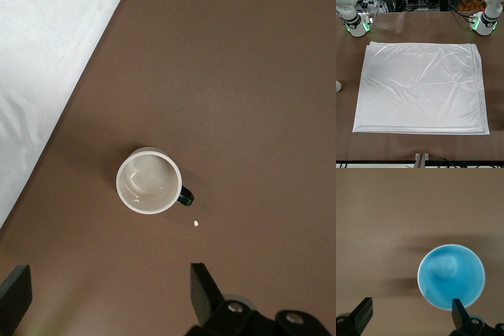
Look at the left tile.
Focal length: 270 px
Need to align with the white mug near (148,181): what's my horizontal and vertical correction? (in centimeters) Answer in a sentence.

Aiming the tool tip at the white mug near (148,181) without moving forward requires 4.8 centimetres to the right and 0.2 centimetres up.

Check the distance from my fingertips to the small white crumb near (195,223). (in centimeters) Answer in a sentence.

The small white crumb near (195,223) lies roughly 34.8 centimetres from the fingertips.

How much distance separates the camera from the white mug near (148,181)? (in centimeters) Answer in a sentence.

The z-distance from the camera to the white mug near (148,181) is 47.4 centimetres.

